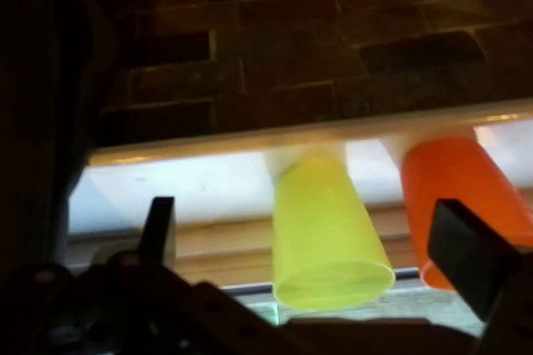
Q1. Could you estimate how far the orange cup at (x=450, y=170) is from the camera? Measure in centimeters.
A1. Roughly 30.4 centimeters.

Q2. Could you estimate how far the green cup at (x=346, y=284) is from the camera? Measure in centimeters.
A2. Roughly 32.2 centimeters.

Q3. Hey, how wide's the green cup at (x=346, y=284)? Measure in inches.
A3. That'd be about 2.7 inches.

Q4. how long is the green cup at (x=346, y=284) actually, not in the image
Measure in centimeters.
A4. 10.1 centimeters end to end.

